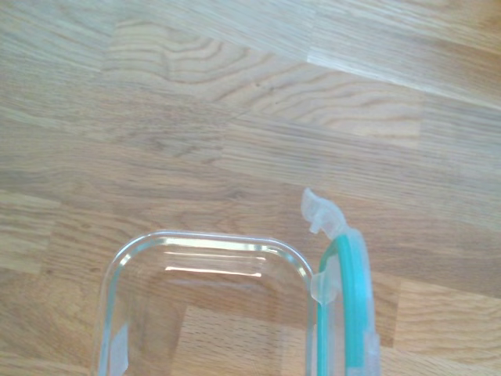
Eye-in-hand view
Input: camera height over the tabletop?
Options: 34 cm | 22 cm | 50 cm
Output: 34 cm
